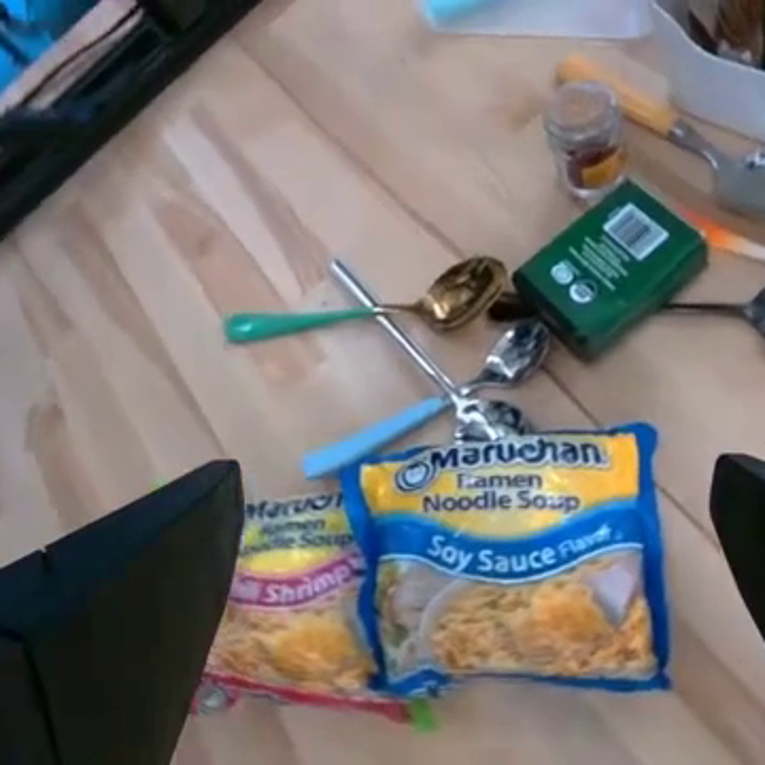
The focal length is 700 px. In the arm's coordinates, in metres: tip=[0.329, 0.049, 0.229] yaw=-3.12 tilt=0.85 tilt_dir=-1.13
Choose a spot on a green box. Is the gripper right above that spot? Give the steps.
Green box: at (623, 258)
Where the gripper would land: (677, 607)
Error right in the image ≈ 0.000 m
Error up in the image ≈ 0.163 m
Image right, in the arm's axes = (cos(yaw), sin(yaw)) = (cos(-3.12), sin(-3.12)) = (-1.000, -0.022)
Image up, in the arm's axes = (-sin(yaw), cos(yaw)) = (0.022, -1.000)
Move = error right × image right + error up × image up = 0.000 × (-1.000, -0.022) + 0.163 × (0.022, -1.000) = (0.004, -0.163) m
Target = tip + move = (0.329, 0.049) + (0.004, -0.163) = (0.333, -0.114) m
Length of the move = √(0.004² + (-0.163)²) = 0.163 m
Lined up (within 0.02 m)? 0.163 ≥ 0.02, so no
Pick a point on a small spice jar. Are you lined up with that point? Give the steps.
Small spice jar: at (585, 107)
Where the gripper would land: (677, 607)
Error right in the image ≈ -0.008 m
Error up in the image ≈ 0.243 m
Image right, in the arm's axes = (cos(yaw), sin(yaw)) = (cos(-3.12), sin(-3.12)) = (-1.000, -0.022)
Image up, in the arm's axes = (-sin(yaw), cos(yaw)) = (0.022, -1.000)
Move = error right × image right + error up × image up = -0.008 × (-1.000, -0.022) + 0.243 × (0.022, -1.000) = (0.013, -0.243) m
Target = tip + move = (0.329, 0.049) + (0.013, -0.243) = (0.342, -0.194) m
Length of the move = √(0.013² + (-0.243)²) = 0.243 m
Lined up (within 0.02 m)? 0.243 ≥ 0.02, so no
